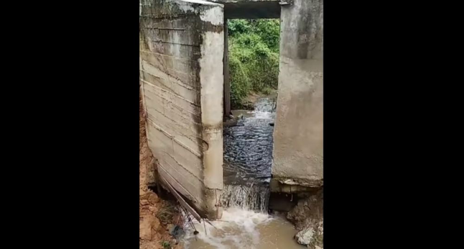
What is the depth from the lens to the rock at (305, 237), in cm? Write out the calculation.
Opposite edges: (294, 236), (313, 236)
Real size parallel to the image plane ≈ 28.4 cm
Size in the image = 313 - 294 = 19 px
Focal length ≈ 350 px
Depth = focal length × real size / size in the image = 350 × 28.4 / 19 = 523.2 cm
